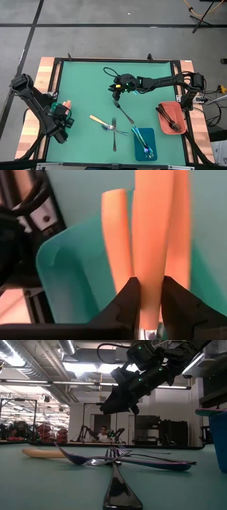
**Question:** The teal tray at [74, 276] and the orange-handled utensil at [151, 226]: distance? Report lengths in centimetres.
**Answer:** 15.0

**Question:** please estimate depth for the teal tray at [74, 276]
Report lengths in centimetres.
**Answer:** 22.6

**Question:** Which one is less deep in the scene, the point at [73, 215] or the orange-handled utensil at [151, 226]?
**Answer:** orange-handled utensil at [151, 226]

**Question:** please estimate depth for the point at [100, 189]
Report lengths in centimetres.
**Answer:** 24.4

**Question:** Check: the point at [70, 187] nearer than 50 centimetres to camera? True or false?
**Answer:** True

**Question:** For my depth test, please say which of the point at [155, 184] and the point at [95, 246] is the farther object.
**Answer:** point at [95, 246]

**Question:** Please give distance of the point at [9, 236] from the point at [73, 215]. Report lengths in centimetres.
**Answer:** 12.4

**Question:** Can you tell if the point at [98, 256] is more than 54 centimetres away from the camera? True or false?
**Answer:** False

